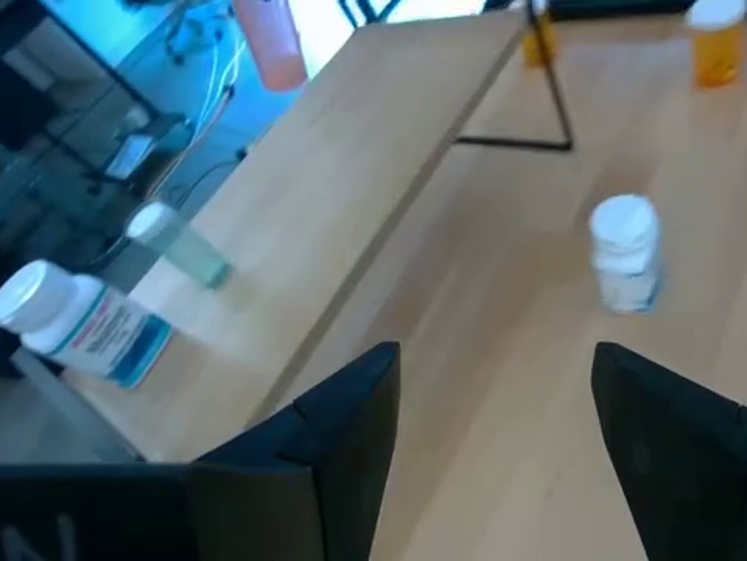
If the pink-red bottle @ (x=266, y=24) were reflected across the gripper in the camera view, which side of the gripper would it end up on, left or right?
Answer: Right
A tool is carried from the pink-red bottle @ (x=266, y=24) straight over to the white bottle @ (x=80, y=324). Does it head right or left in the picture?
Answer: Left
